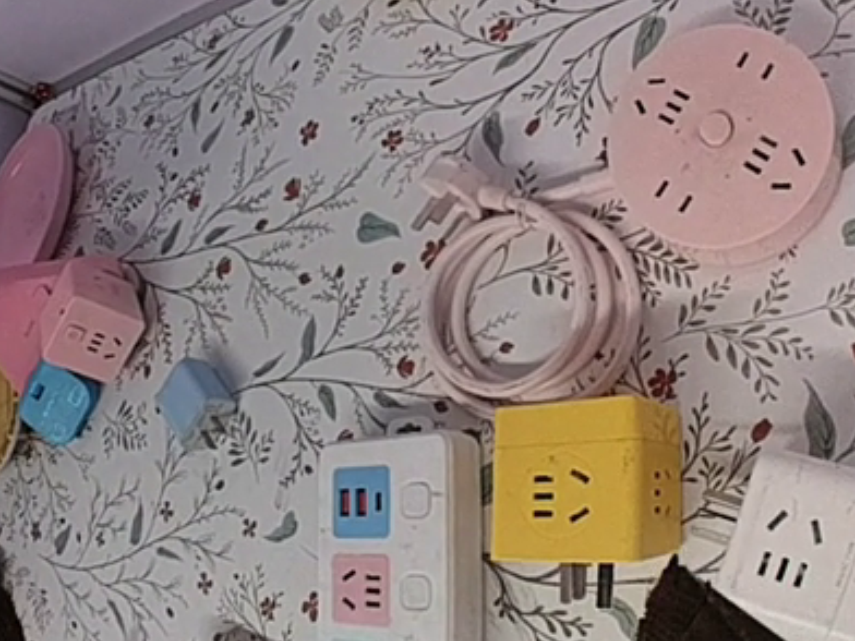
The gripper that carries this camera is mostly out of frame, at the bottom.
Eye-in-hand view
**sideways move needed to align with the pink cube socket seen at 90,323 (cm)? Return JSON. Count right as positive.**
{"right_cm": -16.4}

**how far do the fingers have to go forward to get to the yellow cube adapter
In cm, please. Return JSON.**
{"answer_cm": 12.2}

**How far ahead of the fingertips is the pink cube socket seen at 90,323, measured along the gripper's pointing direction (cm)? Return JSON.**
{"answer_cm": 37.6}

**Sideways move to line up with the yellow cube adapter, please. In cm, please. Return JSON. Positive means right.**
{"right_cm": 9.1}

